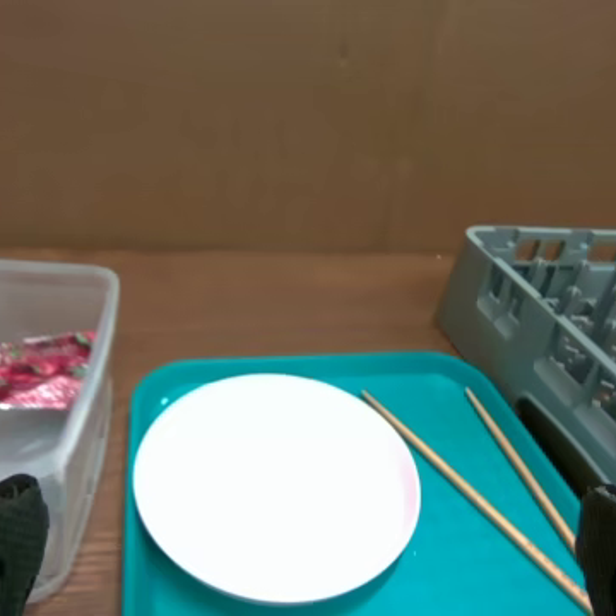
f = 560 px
Could you tell me how far to the left or right the wooden chopstick at (524,544) is from the fingers?
Right 13.9 cm.

How far should you strafe to line up with the large white plate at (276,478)?
Left 2.6 cm.

The wooden chopstick at (524,544) — how far ahead of the fingertips along the approach axis?
18.9 cm.

How far must I translate sideways so my jaws align with the teal tray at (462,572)?
Right 9.3 cm.

Determine if the end effector, advanced 40 cm along its pointing direction, would still be short of the teal tray.
No.

Up or down in my own frame, to aim at the teal tray?
Down.

How far past the fingertips, in the pointing direction, is the large white plate?
22.1 cm.

